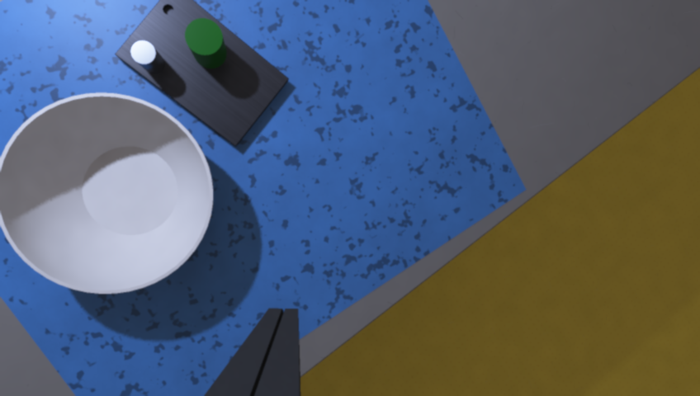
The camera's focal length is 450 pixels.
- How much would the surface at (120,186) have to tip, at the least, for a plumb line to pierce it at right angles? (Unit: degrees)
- Approx. 0 degrees
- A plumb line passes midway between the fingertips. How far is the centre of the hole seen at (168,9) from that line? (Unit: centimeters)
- Approx. 19.5 cm
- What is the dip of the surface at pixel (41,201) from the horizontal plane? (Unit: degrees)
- Approx. 55 degrees
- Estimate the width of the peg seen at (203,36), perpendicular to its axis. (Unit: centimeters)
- Approx. 2.9 cm
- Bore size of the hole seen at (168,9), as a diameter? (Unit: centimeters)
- Approx. 0.9 cm
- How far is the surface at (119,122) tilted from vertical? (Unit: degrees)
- Approx. 37 degrees
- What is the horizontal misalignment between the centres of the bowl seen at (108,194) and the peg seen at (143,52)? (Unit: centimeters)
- Approx. 11.4 cm
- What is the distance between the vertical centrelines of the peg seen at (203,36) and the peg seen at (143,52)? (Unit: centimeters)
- Approx. 4.9 cm
